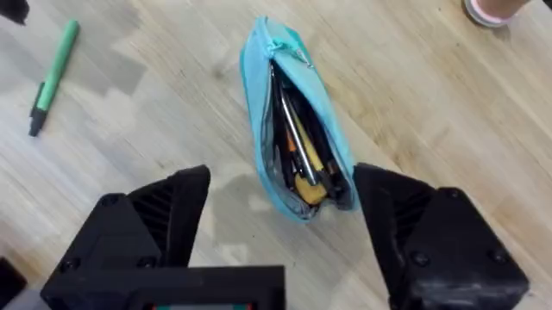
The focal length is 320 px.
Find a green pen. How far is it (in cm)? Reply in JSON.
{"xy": [53, 76], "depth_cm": 36.7}
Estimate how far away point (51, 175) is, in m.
0.369
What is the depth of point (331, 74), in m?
0.405
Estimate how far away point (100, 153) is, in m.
0.375
